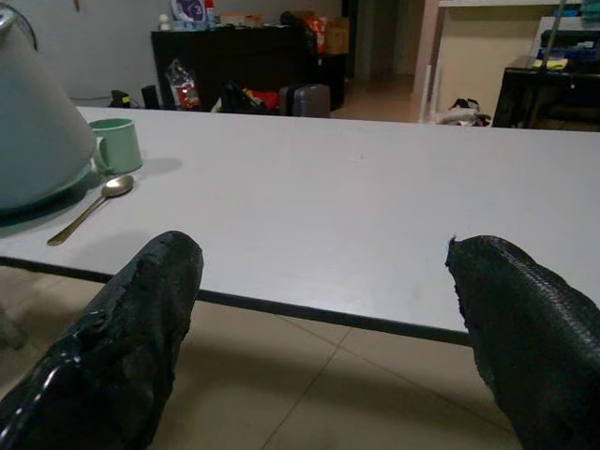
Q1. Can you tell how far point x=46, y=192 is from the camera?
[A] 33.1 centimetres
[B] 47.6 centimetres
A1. B

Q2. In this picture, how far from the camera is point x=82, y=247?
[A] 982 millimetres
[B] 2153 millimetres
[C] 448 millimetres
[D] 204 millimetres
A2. C

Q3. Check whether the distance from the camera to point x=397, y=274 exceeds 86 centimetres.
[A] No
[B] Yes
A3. A

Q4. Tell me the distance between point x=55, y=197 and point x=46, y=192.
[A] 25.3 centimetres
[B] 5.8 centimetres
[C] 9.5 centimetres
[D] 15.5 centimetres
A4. C

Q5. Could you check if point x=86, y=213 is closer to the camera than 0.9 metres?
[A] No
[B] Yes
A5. B

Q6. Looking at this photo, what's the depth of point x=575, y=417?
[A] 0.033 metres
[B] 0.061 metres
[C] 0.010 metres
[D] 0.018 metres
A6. B

